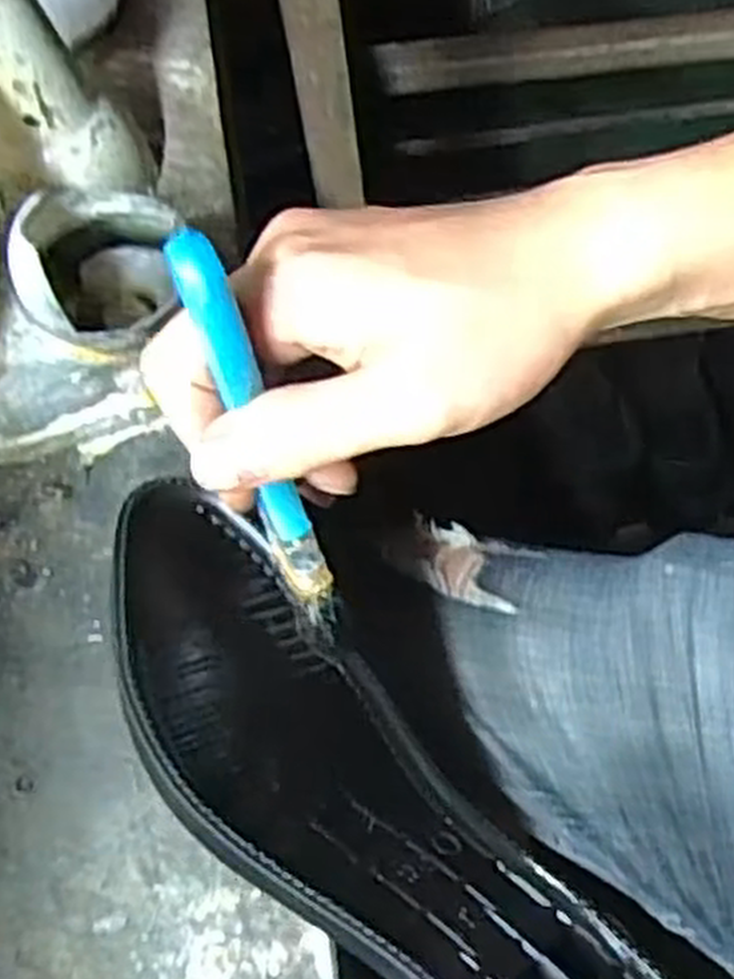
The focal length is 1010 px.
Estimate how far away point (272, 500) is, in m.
0.30
